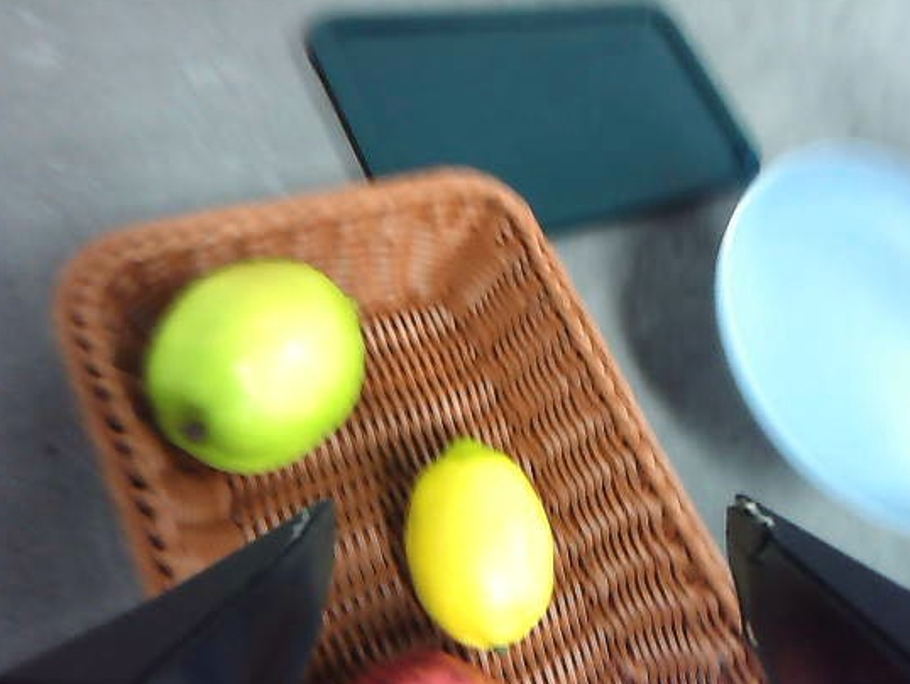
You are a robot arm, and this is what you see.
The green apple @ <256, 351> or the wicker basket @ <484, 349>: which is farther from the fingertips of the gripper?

the wicker basket

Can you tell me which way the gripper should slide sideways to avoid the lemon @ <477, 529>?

right

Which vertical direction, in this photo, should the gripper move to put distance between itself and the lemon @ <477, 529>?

up

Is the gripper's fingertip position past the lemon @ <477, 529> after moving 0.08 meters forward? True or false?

false

